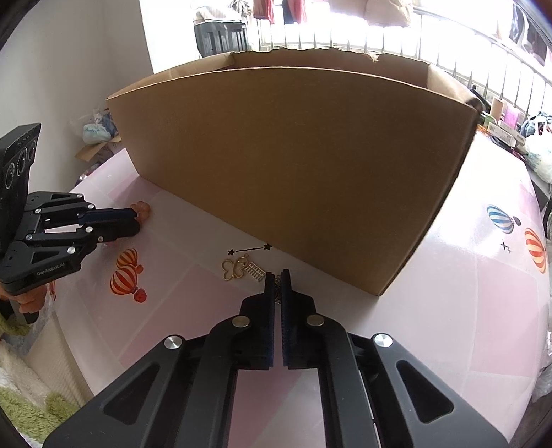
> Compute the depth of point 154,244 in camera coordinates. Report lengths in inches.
roughly 6.5 in
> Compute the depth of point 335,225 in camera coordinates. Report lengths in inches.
roughly 3.8 in
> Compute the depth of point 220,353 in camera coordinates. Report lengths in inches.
roughly 2.4 in
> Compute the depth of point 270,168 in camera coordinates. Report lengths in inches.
roughly 3.7 in
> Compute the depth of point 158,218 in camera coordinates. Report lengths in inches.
roughly 7.3 in
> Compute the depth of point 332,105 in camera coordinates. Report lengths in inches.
roughly 2.2 in
